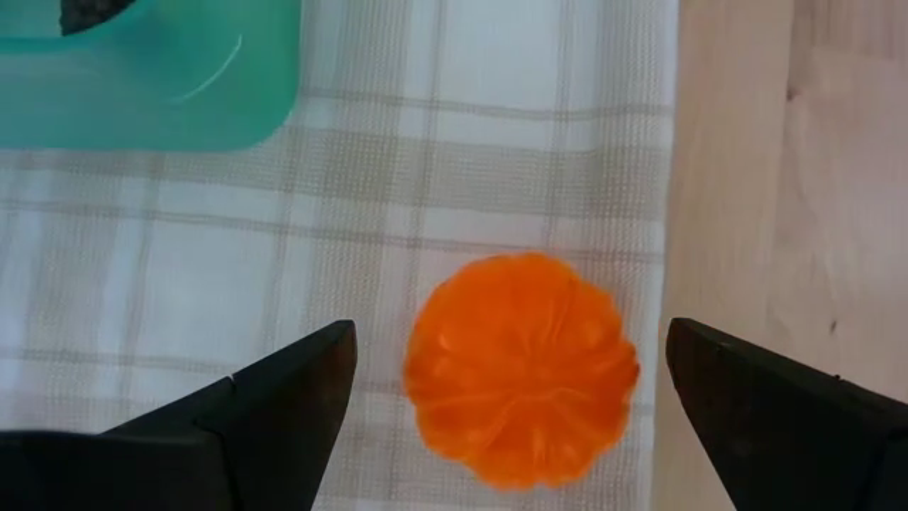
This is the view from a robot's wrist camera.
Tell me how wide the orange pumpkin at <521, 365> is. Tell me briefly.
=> Something like 49 mm.
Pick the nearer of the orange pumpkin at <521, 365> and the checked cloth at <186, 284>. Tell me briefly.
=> Looks like the orange pumpkin.
